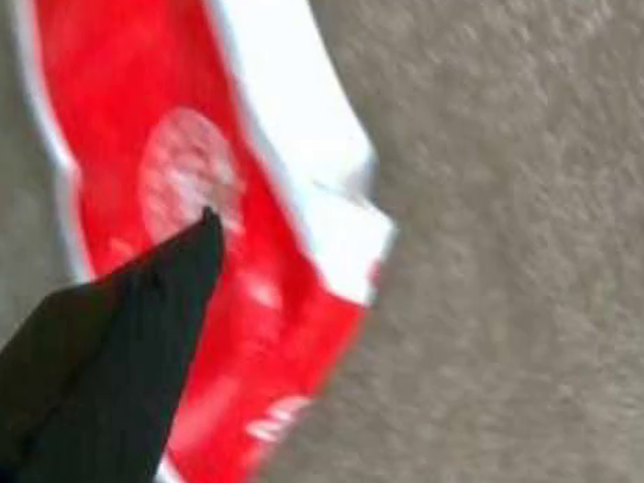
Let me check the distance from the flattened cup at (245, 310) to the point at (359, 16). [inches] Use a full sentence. The Euclidean distance from the flattened cup at (245, 310) to the point at (359, 16) measures 3.8 inches.
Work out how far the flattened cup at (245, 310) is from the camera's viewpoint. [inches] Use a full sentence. From the viewpoint of this photo, the flattened cup at (245, 310) is 8.8 inches away.
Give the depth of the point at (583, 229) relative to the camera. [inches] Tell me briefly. The depth of the point at (583, 229) is 9.1 inches.
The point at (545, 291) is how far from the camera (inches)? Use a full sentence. The z-distance from the camera to the point at (545, 291) is 9.1 inches.
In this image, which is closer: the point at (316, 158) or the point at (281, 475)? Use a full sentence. Between the point at (281, 475) and the point at (316, 158), the nearer to the camera turns out to be the point at (316, 158).
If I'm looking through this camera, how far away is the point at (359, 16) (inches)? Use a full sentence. The point at (359, 16) lies at roughly 10.3 inches from the camera.
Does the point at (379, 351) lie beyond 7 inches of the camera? yes
